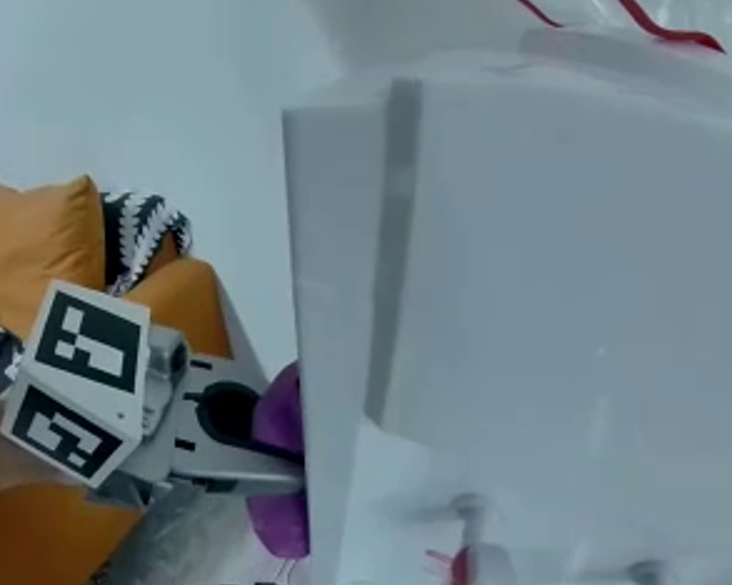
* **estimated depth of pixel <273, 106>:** 18.7 in
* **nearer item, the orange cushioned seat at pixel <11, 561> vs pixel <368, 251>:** pixel <368, 251>
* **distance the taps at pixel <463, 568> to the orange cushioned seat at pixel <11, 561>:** 24.1 in
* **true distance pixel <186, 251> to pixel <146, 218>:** 3.6 in
